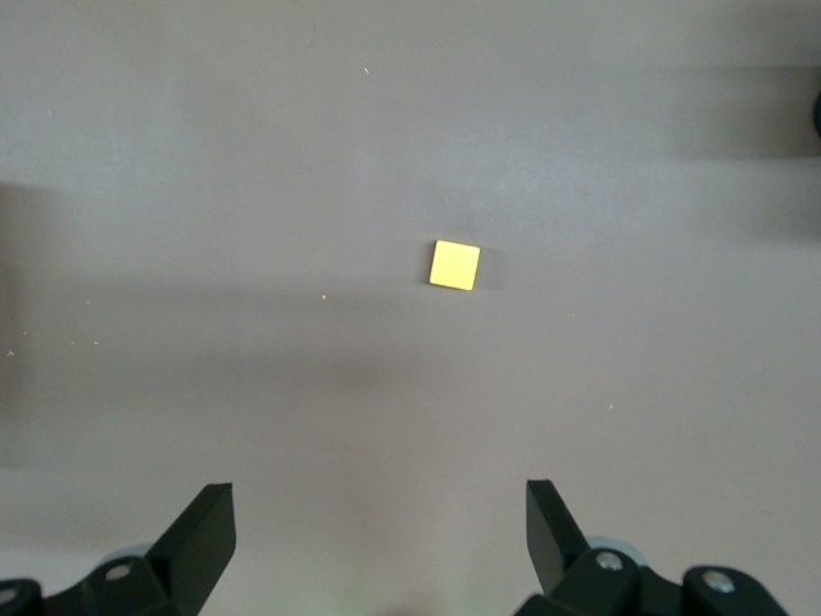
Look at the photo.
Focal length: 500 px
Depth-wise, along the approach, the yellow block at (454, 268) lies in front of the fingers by 410mm.
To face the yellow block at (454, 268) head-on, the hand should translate 61mm right and 59mm up.
